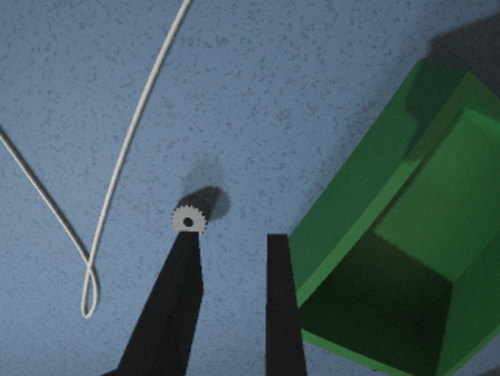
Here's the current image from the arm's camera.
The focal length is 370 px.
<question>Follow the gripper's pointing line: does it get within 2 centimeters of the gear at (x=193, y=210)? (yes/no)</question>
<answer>No.</answer>
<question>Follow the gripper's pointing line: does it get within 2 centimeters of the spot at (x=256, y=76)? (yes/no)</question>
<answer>No.</answer>
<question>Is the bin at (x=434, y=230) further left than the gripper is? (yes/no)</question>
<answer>No.</answer>
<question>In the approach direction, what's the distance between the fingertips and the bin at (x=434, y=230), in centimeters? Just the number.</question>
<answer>11.5</answer>
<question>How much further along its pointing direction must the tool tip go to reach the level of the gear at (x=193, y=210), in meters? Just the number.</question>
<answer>0.106</answer>
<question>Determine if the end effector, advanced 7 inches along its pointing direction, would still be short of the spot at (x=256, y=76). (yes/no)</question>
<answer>No.</answer>
